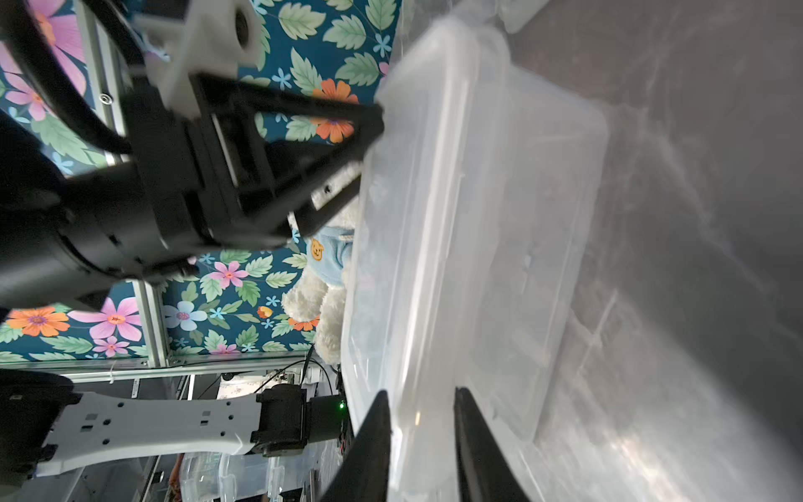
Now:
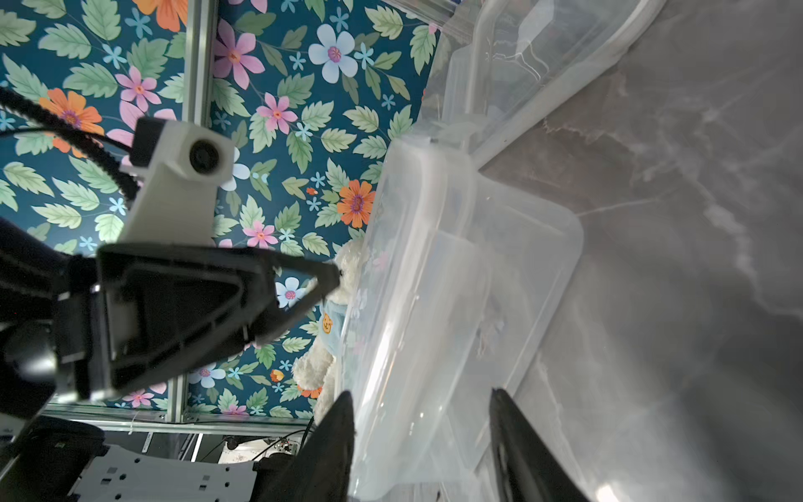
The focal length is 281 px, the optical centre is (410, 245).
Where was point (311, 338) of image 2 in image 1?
[298, 271]
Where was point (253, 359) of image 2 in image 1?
[235, 297]
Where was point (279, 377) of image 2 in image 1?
[267, 313]
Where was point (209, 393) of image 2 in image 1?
[193, 336]
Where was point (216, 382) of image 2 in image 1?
[198, 324]
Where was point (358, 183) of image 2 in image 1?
[333, 83]
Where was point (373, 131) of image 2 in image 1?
[347, 9]
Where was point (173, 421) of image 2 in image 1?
[158, 366]
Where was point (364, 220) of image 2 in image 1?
[345, 132]
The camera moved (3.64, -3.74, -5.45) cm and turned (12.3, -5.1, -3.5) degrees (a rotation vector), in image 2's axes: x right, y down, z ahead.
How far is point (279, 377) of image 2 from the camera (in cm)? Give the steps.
Match in image 1: (267, 313)
Lens distortion: small, but non-square pixels can throw off triangulation
Depth by eye ≈ 73.9 cm
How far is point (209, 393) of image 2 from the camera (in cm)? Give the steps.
Match in image 1: (193, 336)
Lens distortion: small, but non-square pixels can throw off triangulation
Depth by eye ≈ 72.3 cm
